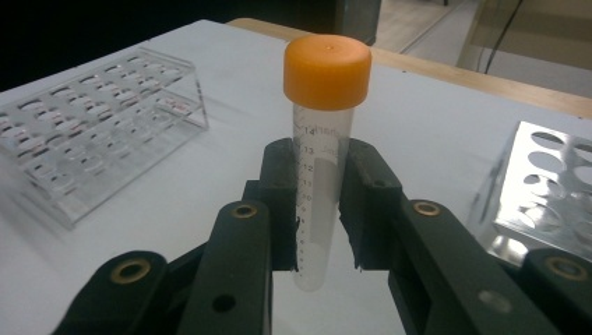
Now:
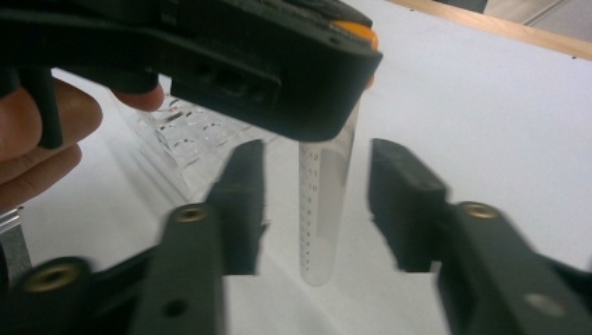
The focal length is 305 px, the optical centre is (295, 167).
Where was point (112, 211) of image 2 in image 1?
out of view
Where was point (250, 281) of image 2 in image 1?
hidden
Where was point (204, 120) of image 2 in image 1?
[79, 153]
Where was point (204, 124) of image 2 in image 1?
[80, 157]
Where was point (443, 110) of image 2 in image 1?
hidden
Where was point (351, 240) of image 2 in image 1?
hidden
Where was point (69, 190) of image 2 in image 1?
out of view
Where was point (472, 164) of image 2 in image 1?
hidden
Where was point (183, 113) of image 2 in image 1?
[51, 149]
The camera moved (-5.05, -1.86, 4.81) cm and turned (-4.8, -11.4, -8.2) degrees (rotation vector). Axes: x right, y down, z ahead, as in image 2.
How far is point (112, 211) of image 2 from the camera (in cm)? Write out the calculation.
In image 1: out of view, so can't triangulate
Depth by eye: about 21.4 cm
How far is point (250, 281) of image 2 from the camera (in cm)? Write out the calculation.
In image 1: hidden, so can't triangulate
Depth by eye: about 17.6 cm
